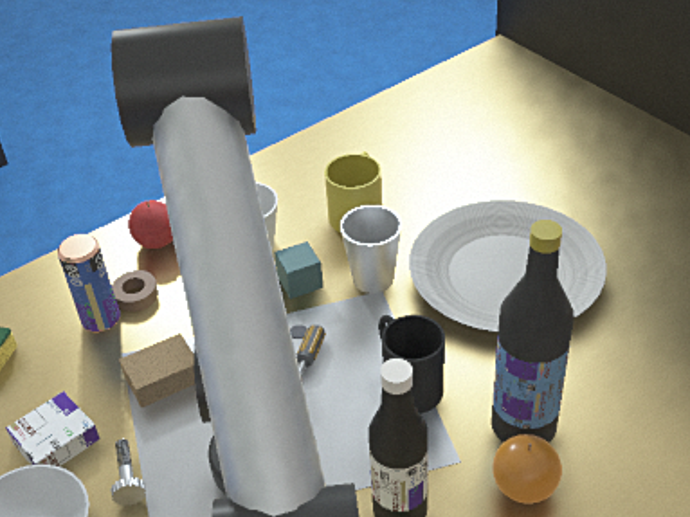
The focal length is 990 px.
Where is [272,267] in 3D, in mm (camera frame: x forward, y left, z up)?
(707, 52, -6)

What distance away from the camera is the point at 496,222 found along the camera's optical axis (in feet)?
4.63

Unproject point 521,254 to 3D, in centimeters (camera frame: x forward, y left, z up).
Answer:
(136.8, -24.2, 0.5)

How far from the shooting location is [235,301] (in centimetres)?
67.8

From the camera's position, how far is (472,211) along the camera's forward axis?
1.42m

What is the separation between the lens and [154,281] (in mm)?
1345

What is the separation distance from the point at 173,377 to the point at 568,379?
481 millimetres

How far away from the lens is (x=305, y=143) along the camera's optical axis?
1595 mm

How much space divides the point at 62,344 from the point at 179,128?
2.189 feet

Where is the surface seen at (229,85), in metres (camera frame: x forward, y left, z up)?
(0.715, 0.084, 0.125)

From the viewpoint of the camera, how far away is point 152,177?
2819mm

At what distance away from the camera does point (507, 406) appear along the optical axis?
109.7 centimetres

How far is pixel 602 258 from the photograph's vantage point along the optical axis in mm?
1326

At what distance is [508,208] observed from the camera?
141.9 centimetres
